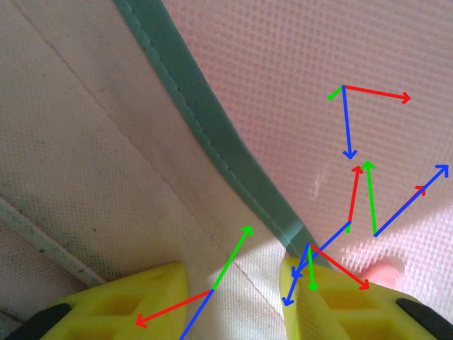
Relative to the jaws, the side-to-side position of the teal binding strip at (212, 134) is 0.006 m to the left.
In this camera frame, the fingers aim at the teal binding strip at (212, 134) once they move up.
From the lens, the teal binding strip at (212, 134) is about 0.081 m away.
